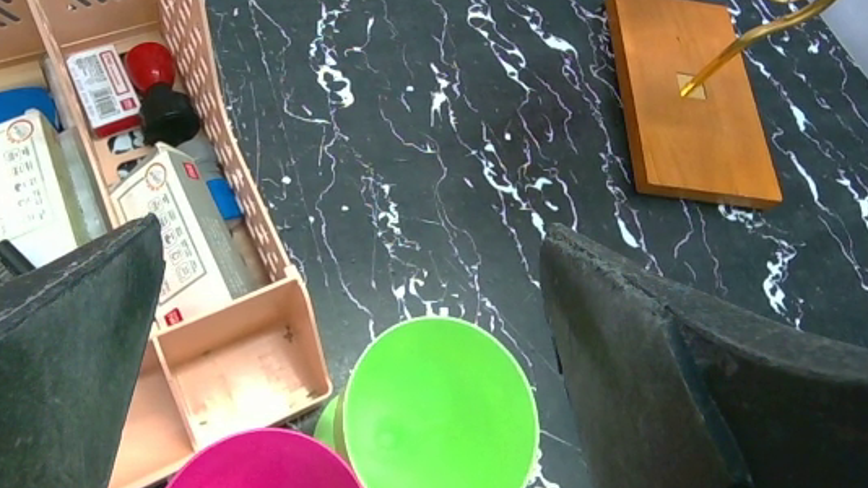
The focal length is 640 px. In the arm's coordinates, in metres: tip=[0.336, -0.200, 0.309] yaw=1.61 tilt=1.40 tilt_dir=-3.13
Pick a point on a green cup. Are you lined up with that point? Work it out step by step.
Green cup: at (434, 423)
Where the gripper would land if lowered vertically: (271, 417)
Offset right in the picture ≈ 0.077 m
Offset up in the picture ≈ -0.014 m
Picture right, in the arm's axes = (cos(yaw), sin(yaw)) = (cos(1.61), sin(1.61)) = (-0.039, 0.999)
Picture up, in the arm's axes = (-sin(yaw), cos(yaw)) = (-0.999, -0.039)
Move = offset right · picture right + offset up · picture up = 0.077 · (-0.039, 0.999) + (-0.014) · (-0.999, -0.039) = (0.011, 0.077) m
Goal = tip + move = (0.336, -0.200) + (0.011, 0.077) = (0.347, -0.123) m
Length of the move = √(0.011² + 0.077²) = 0.078 m
Lined up (within 0.02 m)? 0.078 ≥ 0.02, so no
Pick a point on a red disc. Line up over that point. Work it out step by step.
Red disc: at (148, 61)
Where the gripper would land if lowered vertically: (271, 417)
Offset right in the picture ≈ -0.111 m
Offset up in the picture ≈ 0.239 m
Picture right, in the arm's axes = (cos(yaw), sin(yaw)) = (cos(1.61), sin(1.61)) = (-0.039, 0.999)
Picture up, in the arm's axes = (-sin(yaw), cos(yaw)) = (-0.999, -0.039)
Move = offset right · picture right + offset up · picture up = -0.111 · (-0.039, 0.999) + 0.239 · (-0.999, -0.039) = (-0.234, -0.120) m
Goal = tip + move = (0.336, -0.200) + (-0.234, -0.120) = (0.102, -0.320) m
Length of the move = √((-0.234)² + (-0.120)²) = 0.263 m
Lined up before the move (within 0.02 m)? 0.263 ≥ 0.02, so no
